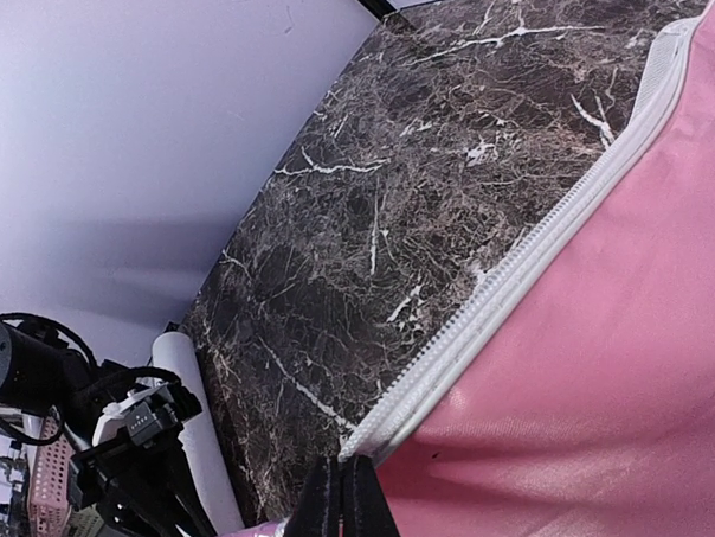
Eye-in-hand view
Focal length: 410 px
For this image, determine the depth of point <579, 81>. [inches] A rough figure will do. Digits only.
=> 11
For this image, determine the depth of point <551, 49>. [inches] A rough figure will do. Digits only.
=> 12
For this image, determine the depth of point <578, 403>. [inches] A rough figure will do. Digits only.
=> 6
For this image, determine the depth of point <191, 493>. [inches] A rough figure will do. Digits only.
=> 9
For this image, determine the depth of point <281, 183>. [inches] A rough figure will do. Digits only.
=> 24
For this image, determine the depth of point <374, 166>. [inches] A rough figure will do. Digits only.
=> 17
